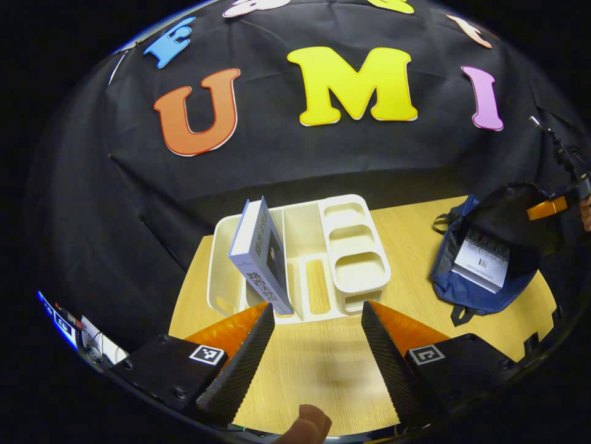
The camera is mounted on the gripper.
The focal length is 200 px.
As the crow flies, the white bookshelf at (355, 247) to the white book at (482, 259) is 0.322 m.
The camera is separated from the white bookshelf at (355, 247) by 0.327 m.
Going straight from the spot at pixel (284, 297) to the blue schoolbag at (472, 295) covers 0.409 m.
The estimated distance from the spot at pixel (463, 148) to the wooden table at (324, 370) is 0.778 m.
